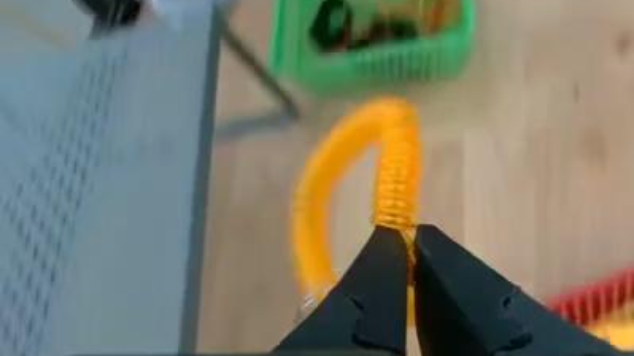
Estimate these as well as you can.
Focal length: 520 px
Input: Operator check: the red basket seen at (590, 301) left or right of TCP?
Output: right
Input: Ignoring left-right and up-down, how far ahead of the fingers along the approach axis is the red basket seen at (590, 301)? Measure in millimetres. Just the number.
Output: 121
